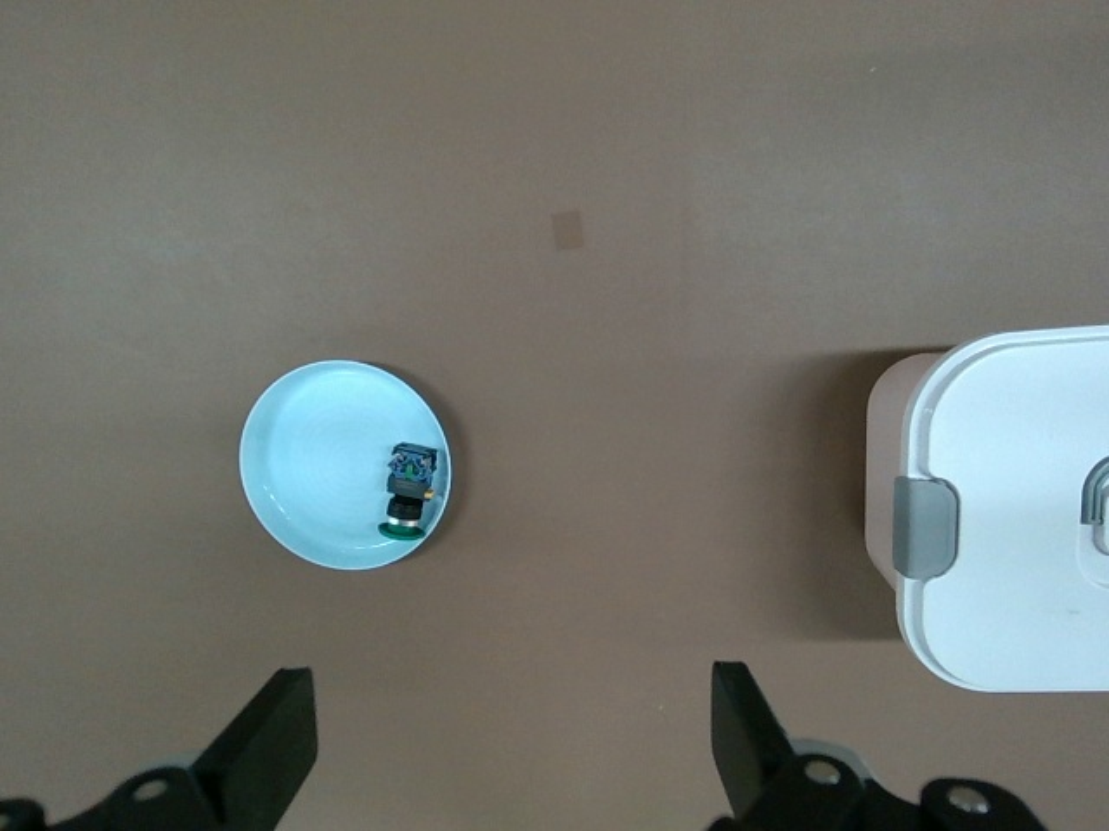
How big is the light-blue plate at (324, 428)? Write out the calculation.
Physical span ≈ 18.3 cm
Opposite edges: (239, 464), (449, 464)
Apparent span = 449 - 239 = 210 px
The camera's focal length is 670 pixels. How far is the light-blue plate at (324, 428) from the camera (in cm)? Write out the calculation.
Distance from the camera = focal length * physical span / apparent span = 670 * 18.3 / 210 = 58.4 cm
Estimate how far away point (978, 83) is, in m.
0.51
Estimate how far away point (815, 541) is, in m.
0.58
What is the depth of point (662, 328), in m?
0.56
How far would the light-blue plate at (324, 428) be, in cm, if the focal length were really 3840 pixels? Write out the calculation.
Distance from the camera = focal length * physical span / apparent span = 3840 * 18.3 / 210 = 334.6 cm
